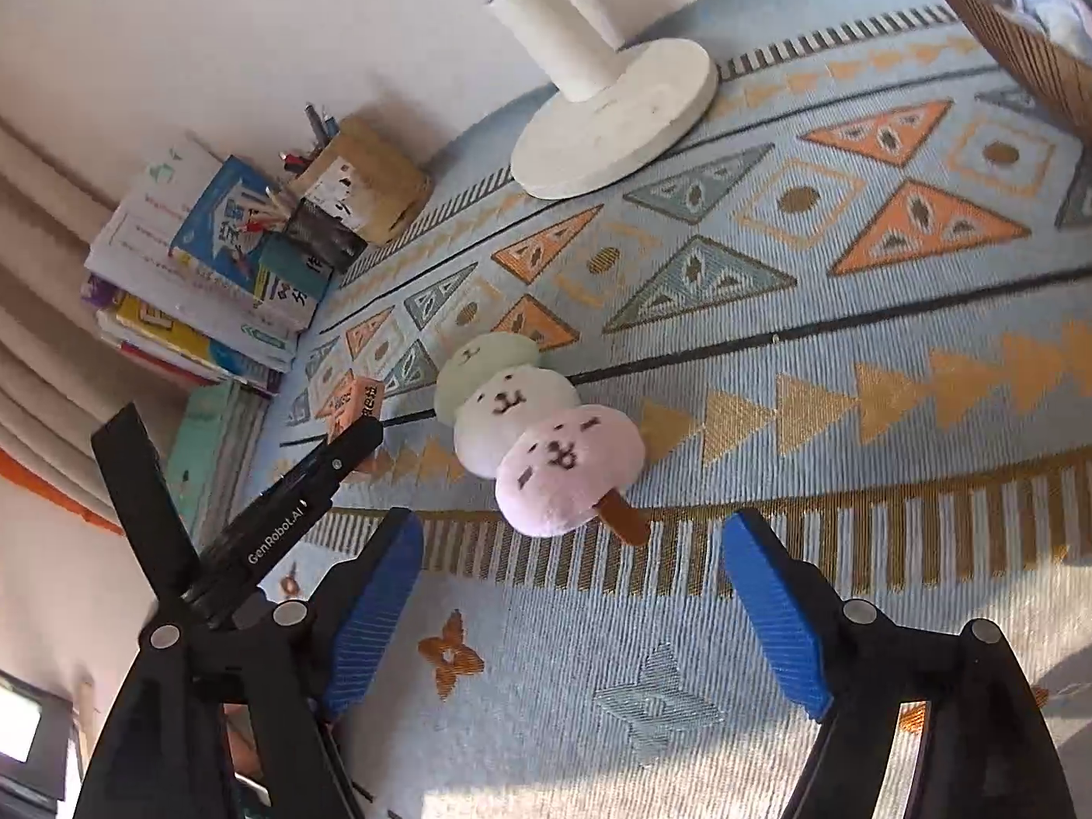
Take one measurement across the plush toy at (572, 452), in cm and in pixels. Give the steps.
Real span ≈ 3.9 cm
Endpoints: (572, 408), (572, 529)
Span in pixels = 529 - 408 = 121 px
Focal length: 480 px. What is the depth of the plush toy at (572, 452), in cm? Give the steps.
Depth = focal length · real span / span in pixels = 480 · 3.9 / 121 = 15.5 cm
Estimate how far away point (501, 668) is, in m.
0.168
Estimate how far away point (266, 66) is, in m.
0.334
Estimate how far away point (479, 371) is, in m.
0.208
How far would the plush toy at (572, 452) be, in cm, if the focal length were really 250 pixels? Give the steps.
Depth = focal length · real span / span in pixels = 250 · 3.9 / 121 = 8.1 cm
